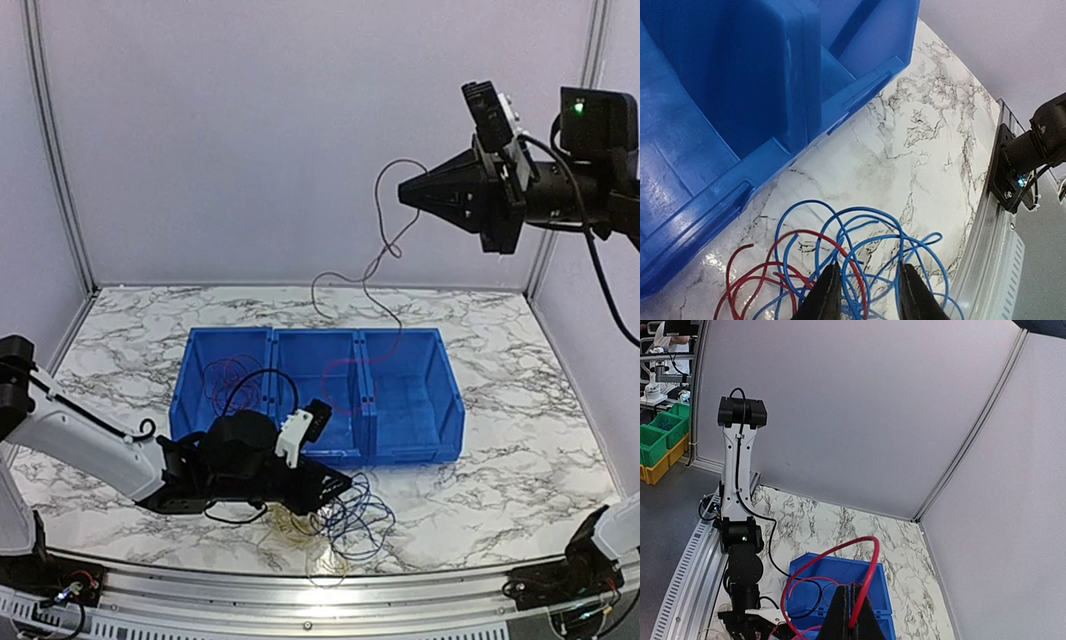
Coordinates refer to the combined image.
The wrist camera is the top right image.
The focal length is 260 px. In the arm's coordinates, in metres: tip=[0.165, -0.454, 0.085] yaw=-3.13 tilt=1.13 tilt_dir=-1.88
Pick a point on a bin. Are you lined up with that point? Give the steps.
Bin: at (732, 66)
Going straight down, the gripper lands at: (804, 281)
Error right in the image ≈ -0.075 m
Error up in the image ≈ 0.088 m
Image right, in the arm's axes = (cos(yaw), sin(yaw)) = (cos(-3.13), sin(-3.13)) = (-1.000, -0.012)
Image up, in the arm's axes = (-sin(yaw), cos(yaw)) = (0.012, -1.000)
Move = error right · image right + error up · image up = -0.075 · (-1.000, -0.012) + 0.088 · (0.012, -1.000) = (0.076, -0.087) m
Goal = tip + move = (0.165, -0.454) + (0.076, -0.087) = (0.241, -0.541) m
Distance to move = √(0.076² + (-0.087)²) = 0.116 m
Lined up (within 0.02 m)? 0.116 ≥ 0.02, so no
